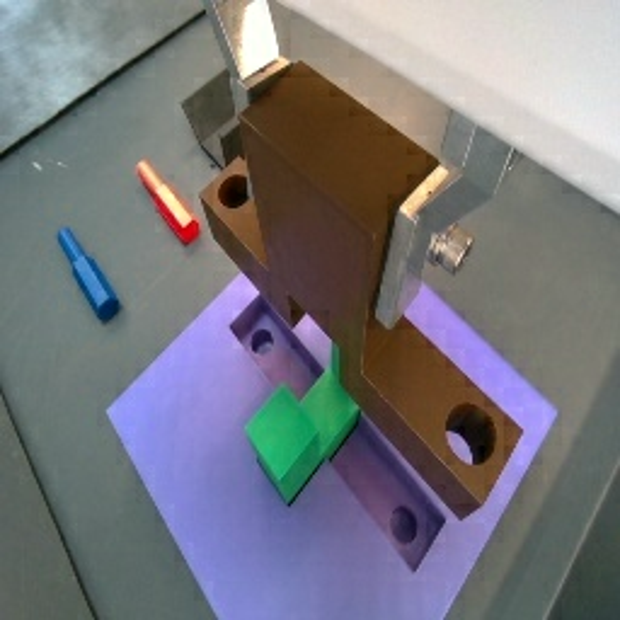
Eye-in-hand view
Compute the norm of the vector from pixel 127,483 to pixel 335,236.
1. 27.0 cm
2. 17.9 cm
1
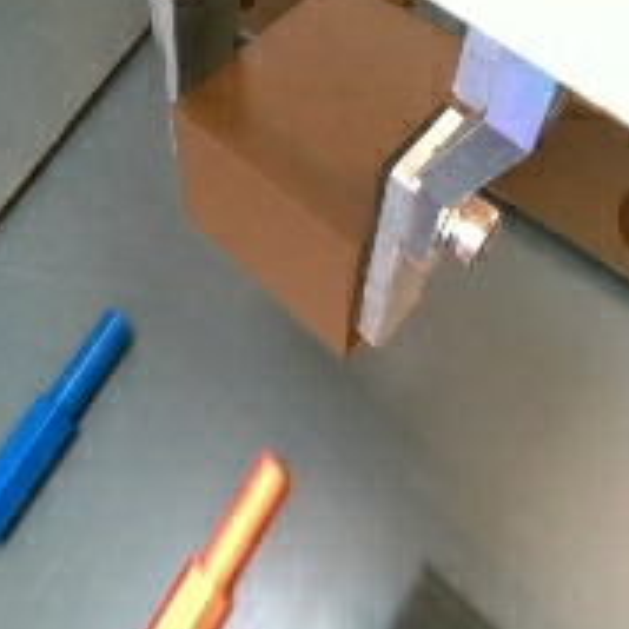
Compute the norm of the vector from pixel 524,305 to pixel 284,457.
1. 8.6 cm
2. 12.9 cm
2
